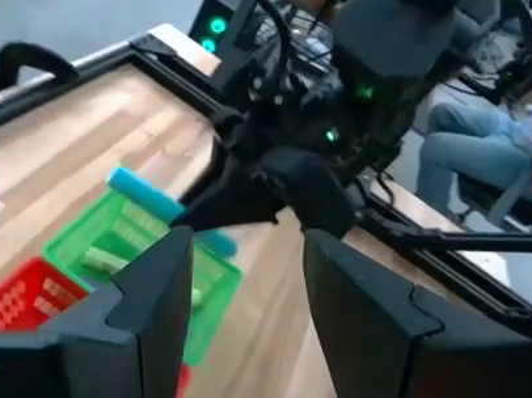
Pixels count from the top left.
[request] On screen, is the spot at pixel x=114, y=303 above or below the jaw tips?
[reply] below
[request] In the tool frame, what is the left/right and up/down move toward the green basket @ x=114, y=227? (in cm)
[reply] left by 11.7 cm, down by 14.1 cm
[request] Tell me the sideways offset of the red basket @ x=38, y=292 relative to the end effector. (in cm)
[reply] left by 15.6 cm
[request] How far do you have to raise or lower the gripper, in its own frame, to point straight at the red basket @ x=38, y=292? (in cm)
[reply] down by 15.0 cm
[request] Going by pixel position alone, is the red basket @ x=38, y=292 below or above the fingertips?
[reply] below
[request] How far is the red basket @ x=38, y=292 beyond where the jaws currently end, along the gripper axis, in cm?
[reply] approximately 19.2 cm
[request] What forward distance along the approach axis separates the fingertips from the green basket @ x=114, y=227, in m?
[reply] approximately 0.293 m
